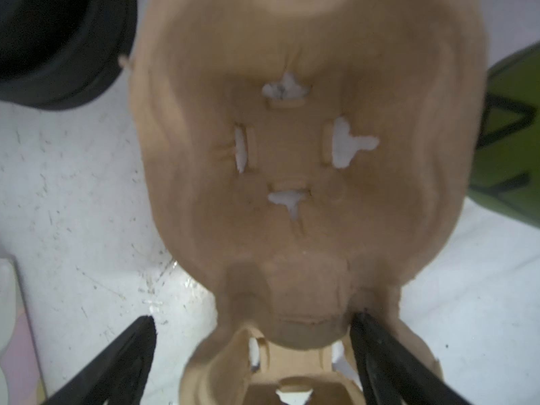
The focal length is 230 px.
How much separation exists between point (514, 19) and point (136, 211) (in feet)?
0.657

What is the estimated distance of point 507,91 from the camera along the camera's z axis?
84mm

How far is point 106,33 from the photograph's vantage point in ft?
0.273

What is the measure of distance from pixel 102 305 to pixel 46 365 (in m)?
0.058

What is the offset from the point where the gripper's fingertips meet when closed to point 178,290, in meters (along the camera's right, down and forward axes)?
(-0.044, -0.003, 0.029)

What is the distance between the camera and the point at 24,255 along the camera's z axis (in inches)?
4.60

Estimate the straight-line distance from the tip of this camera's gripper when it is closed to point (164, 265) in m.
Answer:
0.059

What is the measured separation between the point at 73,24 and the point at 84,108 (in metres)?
0.041

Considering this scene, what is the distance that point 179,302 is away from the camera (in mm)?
126

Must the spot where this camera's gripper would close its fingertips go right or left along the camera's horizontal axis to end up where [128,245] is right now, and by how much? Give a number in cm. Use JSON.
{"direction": "left", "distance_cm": 7.0}

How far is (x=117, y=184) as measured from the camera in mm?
112

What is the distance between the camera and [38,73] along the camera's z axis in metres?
0.074

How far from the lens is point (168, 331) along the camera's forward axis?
0.129m

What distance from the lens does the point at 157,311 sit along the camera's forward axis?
0.126 m

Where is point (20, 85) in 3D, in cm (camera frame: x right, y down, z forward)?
(-9.3, -4.0, 7.5)

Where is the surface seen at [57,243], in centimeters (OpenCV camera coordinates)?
(-11.8, 2.1, 11.6)

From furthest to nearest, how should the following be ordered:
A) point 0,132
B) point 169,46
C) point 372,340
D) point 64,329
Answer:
point 64,329 > point 0,132 > point 372,340 > point 169,46

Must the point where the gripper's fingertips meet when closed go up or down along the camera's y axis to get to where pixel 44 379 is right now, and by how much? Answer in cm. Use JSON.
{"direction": "down", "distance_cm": 5.7}

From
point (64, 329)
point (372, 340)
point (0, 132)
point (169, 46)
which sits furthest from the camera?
point (64, 329)

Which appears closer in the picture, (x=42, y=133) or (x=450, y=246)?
(x=42, y=133)

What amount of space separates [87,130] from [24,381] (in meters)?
0.139

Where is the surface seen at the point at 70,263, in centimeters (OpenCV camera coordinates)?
(-11.3, 3.2, 11.9)

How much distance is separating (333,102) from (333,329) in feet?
0.289

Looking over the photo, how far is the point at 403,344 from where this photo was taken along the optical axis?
79 millimetres

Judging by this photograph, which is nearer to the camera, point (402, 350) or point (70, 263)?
point (402, 350)

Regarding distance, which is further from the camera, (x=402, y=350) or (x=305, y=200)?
(x=305, y=200)

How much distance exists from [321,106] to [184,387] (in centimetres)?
11.7
